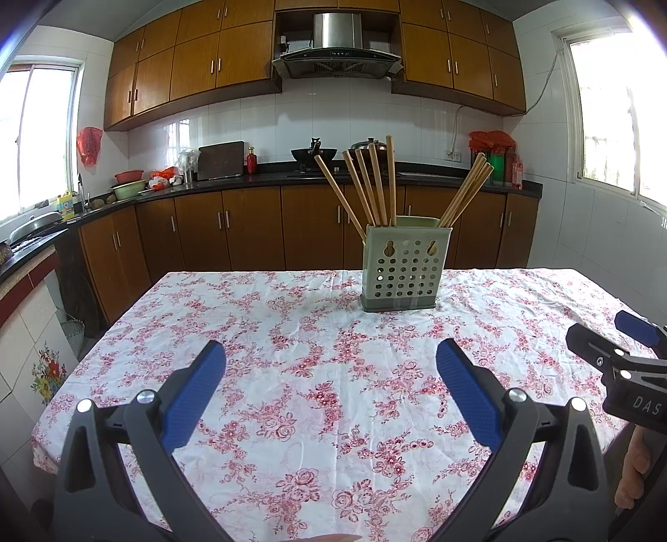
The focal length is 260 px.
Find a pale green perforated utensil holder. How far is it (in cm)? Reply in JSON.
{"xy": [404, 258], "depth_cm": 37.4}
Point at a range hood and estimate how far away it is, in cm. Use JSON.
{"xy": [339, 53], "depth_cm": 118.8}
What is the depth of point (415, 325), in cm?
37.0
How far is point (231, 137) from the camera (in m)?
1.787
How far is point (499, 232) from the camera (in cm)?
156.1
